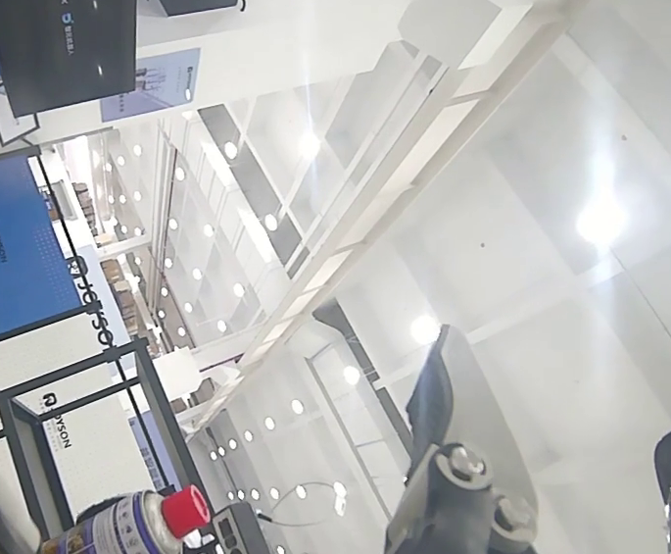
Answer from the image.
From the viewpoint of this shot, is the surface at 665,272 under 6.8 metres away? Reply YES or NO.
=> YES.
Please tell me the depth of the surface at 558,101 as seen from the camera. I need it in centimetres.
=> 500.4 centimetres.
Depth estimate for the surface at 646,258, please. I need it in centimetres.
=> 471.6 centimetres.
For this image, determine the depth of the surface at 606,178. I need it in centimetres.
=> 482.3 centimetres.
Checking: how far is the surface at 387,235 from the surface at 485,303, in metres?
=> 1.368 metres.
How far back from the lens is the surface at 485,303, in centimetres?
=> 545.6 centimetres.
